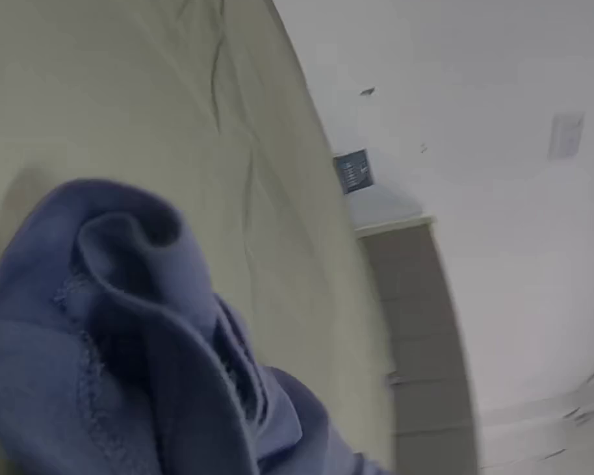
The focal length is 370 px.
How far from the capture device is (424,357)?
1.116m

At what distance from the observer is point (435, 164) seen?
136.1 centimetres

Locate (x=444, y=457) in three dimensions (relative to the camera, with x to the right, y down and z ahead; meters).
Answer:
(0.468, 0.596, 0.906)

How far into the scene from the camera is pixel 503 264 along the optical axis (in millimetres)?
1824

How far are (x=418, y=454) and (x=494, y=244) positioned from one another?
1.144 m

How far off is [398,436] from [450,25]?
1.203 meters

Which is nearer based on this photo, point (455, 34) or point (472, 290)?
point (455, 34)

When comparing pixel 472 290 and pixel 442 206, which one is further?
pixel 472 290

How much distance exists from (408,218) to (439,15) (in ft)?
2.677

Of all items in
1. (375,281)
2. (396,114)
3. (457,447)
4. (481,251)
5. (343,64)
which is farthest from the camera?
(481,251)

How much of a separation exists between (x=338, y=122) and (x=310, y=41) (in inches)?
11.69

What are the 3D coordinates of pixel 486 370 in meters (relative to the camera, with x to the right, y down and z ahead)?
(1.311, 0.801, 2.210)

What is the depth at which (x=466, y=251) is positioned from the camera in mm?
1748

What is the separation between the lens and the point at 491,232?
1651 mm

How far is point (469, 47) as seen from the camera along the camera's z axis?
101.5 centimetres

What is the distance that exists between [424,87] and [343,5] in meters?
0.368

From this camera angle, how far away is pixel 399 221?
1541 mm

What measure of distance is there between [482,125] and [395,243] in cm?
56.1

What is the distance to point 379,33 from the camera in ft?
3.248

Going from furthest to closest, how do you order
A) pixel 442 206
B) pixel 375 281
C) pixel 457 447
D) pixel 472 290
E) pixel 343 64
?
1. pixel 472 290
2. pixel 442 206
3. pixel 375 281
4. pixel 343 64
5. pixel 457 447

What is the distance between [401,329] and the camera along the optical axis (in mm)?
1202

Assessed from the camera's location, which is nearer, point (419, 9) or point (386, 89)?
point (419, 9)

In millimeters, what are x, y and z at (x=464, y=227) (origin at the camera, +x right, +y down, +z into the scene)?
(770, -67, 1623)
